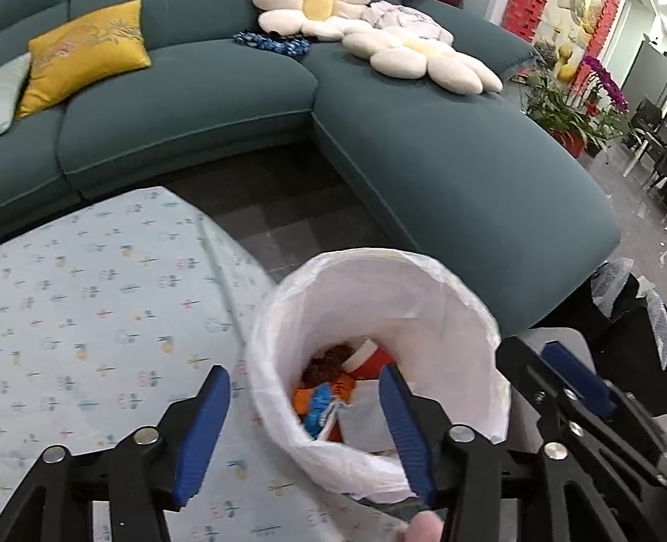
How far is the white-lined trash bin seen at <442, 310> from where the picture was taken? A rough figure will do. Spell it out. thirty-eight centimetres
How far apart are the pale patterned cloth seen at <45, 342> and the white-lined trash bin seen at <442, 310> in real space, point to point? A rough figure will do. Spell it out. forty-five centimetres
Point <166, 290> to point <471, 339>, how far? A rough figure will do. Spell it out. thirty-four centimetres
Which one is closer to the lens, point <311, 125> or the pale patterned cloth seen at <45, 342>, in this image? the pale patterned cloth seen at <45, 342>
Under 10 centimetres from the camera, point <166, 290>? nope
